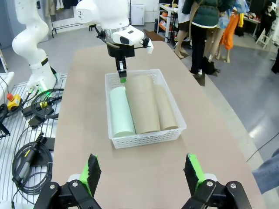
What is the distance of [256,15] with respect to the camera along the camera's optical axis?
3.577 meters

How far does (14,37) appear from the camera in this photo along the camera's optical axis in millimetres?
2824

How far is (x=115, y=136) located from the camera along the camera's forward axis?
0.424m

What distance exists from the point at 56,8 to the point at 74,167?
3.697 meters

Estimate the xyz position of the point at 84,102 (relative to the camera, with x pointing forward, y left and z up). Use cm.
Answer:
(57.9, 21.2, 3.1)

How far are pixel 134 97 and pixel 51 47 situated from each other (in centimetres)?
321.9

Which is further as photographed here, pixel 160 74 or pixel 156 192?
pixel 160 74

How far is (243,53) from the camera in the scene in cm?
297.6

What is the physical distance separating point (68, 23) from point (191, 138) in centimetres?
397.9

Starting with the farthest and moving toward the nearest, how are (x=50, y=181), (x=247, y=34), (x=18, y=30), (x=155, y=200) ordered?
1. (x=247, y=34)
2. (x=18, y=30)
3. (x=50, y=181)
4. (x=155, y=200)

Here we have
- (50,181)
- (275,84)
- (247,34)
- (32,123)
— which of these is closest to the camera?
(50,181)

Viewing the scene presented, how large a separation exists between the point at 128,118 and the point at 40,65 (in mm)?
614

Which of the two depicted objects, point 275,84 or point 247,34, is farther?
point 247,34

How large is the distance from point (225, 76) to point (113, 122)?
93.46 inches

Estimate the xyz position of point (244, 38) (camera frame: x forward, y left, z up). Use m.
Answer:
(3.829, -3.254, 2.254)

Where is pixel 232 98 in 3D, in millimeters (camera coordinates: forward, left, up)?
(1902, -1249, 157)

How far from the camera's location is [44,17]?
266.1cm

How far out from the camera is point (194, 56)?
2007mm

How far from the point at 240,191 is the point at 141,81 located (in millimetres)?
380

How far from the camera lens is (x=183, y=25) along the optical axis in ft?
6.659

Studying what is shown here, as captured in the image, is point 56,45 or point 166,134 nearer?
point 166,134

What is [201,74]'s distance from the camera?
2.164 metres

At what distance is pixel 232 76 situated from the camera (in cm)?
228.6
